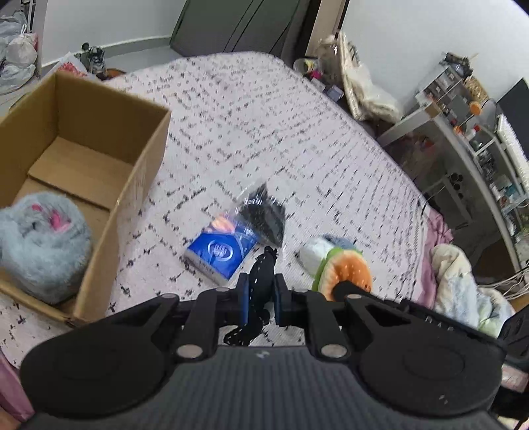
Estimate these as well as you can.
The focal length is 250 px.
[request] If the grey furry toy were pushed sideways until it fit snugly against the blue tissue pack, which way would it travel in the photo, left or right?
[reply] Right.
[request] If the photo were rotated a quarter turn counterclockwise, would the grey furry toy end up nearer the bottom or top?
[reply] Bottom.
[request] Suppose a cable pulls the blue tissue pack and the grey furry toy toward the lens at the same speed. Does the grey furry toy arrive first?
[reply] Yes.
[request] At a constant speed, which of the grey furry toy or the blue tissue pack would the camera reach sooner if heading straight for it?
[reply] The grey furry toy.
